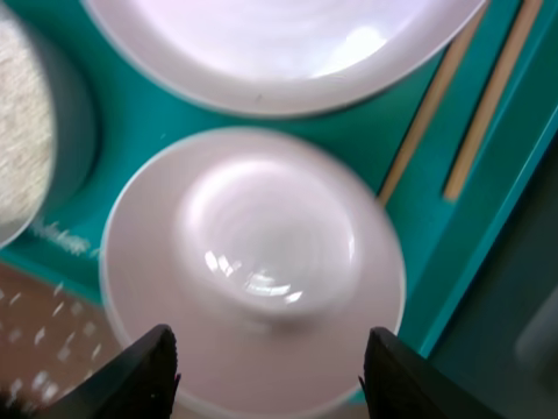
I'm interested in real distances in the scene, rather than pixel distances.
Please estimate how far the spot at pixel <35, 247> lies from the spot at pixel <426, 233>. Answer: 0.204 m
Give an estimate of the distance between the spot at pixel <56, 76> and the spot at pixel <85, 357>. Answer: 0.164 m
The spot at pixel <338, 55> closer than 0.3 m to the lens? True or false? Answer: True
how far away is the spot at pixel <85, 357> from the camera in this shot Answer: 0.224 m
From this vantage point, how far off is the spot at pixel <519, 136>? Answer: 0.158 m
